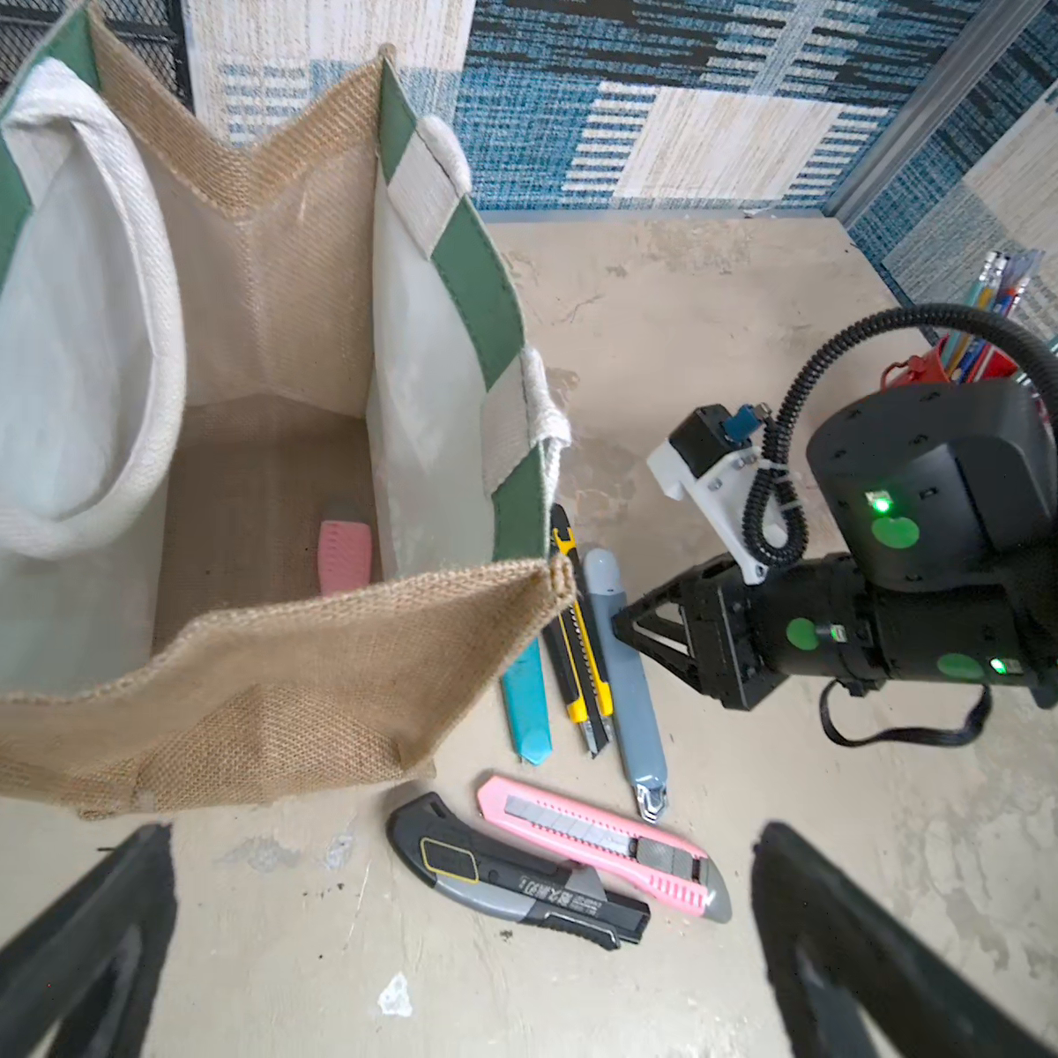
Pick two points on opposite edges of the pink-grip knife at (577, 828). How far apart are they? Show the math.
Real size ≈ 16.4 cm
Endpoints: (482, 785), (728, 897)
Apparent size = √((728 − 482)² + (897 − 785)²) = 270 px
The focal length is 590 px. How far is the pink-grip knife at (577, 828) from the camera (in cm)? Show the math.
Distance from the camera = focal length × real size / apparent size = 590 × 16.4 / 270 = 35.8 cm
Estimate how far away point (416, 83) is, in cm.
50.9
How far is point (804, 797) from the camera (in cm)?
40.0
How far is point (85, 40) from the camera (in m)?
0.217
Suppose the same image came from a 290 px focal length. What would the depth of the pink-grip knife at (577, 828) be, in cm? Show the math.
Distance from the camera = focal length × real size / apparent size = 290 × 16.4 / 270 = 17.6 cm
